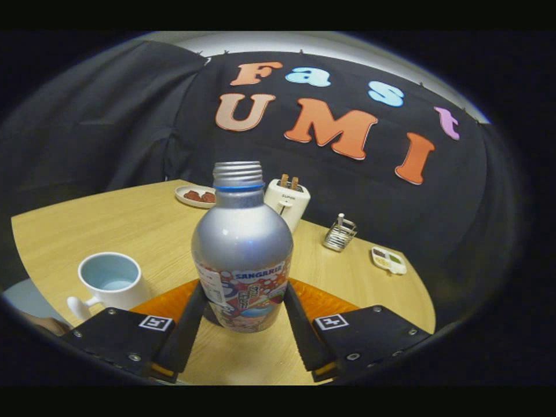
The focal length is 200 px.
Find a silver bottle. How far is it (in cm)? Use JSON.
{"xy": [241, 243], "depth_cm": 8.0}
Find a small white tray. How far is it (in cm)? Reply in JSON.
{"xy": [388, 260], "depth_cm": 45.2}
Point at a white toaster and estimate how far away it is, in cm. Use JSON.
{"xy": [287, 202], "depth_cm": 47.9}
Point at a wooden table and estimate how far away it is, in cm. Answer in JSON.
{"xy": [124, 223], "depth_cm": 39.1}
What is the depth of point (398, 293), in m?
0.302
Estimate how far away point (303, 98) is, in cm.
61.9
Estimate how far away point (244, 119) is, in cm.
78.7
